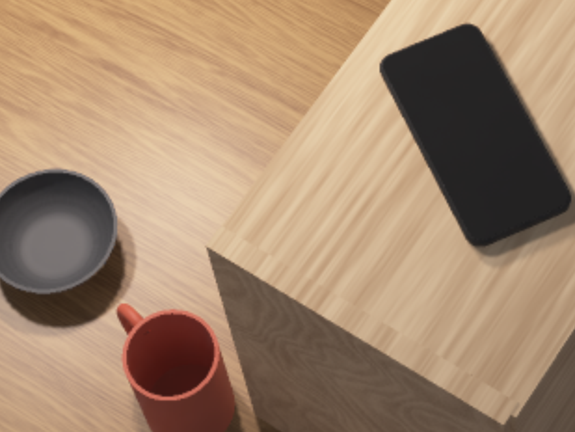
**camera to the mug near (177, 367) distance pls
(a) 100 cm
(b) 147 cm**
(b)

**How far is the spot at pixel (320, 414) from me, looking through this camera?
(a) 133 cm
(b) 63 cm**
(a)

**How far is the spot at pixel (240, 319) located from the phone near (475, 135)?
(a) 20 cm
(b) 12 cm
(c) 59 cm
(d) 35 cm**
(a)

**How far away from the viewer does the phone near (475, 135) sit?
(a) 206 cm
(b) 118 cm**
(b)

